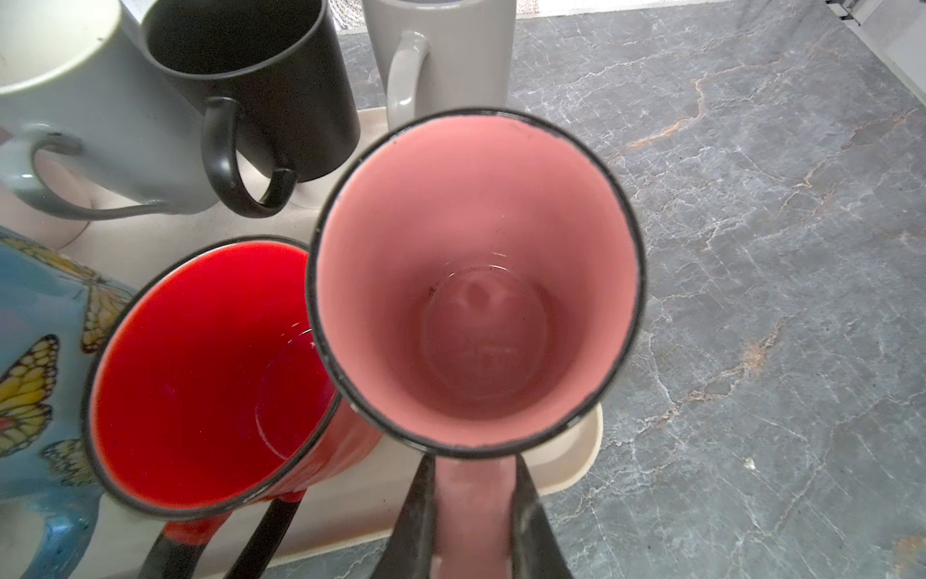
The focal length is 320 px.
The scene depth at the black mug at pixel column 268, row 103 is one hundred fifty-five millimetres.
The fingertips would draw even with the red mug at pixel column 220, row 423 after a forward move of thirty-eight millimetres.
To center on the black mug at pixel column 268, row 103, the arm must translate left.
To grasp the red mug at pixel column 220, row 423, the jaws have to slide left.
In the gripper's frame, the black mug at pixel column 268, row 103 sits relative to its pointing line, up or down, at ninety-one millimetres up.
